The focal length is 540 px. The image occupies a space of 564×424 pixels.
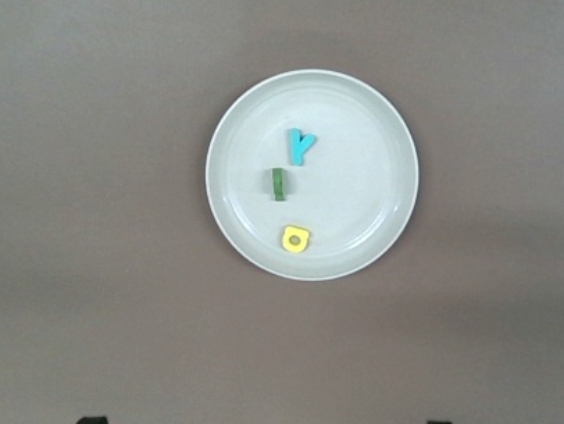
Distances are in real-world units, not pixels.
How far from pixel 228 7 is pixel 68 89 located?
0.170 m

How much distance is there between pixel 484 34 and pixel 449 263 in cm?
21.9

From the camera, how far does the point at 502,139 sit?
50.4 cm

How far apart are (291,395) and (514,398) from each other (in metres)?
0.241

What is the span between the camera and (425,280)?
1.760 ft

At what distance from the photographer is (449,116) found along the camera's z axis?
503mm

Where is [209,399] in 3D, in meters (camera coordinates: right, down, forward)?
(-0.079, 0.205, 0.580)

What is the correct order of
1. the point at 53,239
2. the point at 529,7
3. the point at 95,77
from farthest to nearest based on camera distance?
the point at 53,239 → the point at 95,77 → the point at 529,7

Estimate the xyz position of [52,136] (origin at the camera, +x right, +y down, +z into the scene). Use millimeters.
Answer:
(-221, -72, 532)

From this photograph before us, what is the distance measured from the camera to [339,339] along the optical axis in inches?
21.89

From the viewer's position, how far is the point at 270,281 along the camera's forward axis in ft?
1.800

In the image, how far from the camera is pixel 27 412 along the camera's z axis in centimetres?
59.8

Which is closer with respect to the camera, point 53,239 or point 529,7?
point 529,7

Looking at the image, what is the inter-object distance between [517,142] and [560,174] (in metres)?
0.054

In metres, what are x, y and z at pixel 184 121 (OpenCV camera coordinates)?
(-0.093, -0.085, 0.521)

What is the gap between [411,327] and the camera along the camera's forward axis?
548 millimetres

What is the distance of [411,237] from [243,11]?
0.868ft

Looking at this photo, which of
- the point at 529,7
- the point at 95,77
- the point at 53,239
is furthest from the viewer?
the point at 53,239

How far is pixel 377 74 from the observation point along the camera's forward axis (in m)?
0.500

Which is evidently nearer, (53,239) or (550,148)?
(550,148)

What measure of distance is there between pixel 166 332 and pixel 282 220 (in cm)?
17.6

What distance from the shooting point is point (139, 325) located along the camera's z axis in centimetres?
56.8
